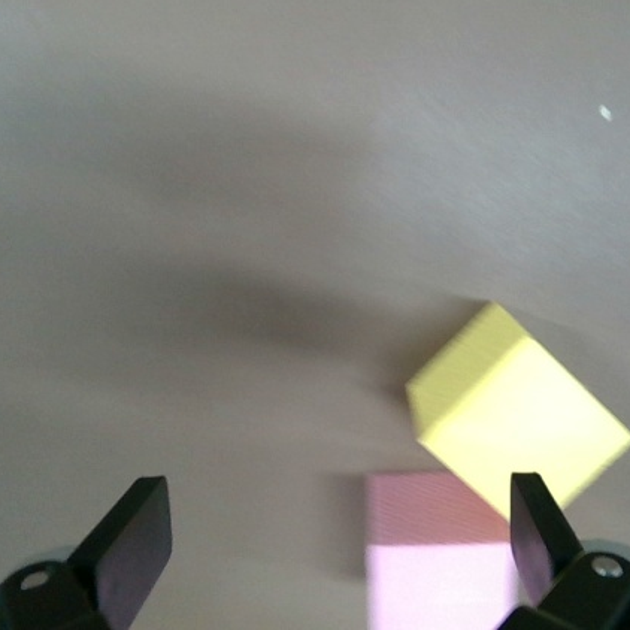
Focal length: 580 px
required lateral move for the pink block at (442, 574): right
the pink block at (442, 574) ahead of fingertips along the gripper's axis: 7 cm
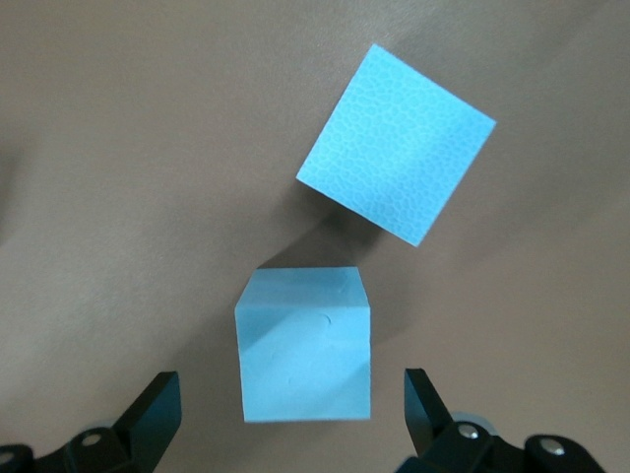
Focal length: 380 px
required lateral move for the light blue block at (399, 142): right
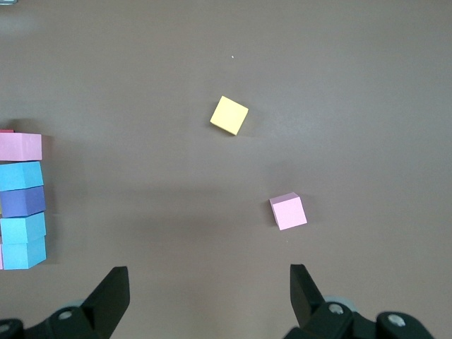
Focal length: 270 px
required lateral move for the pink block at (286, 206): right
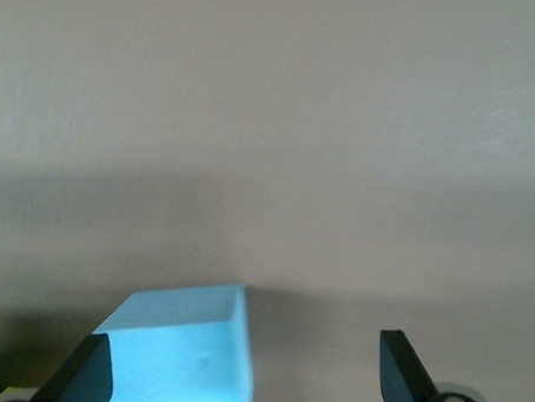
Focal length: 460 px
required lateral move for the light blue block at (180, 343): left
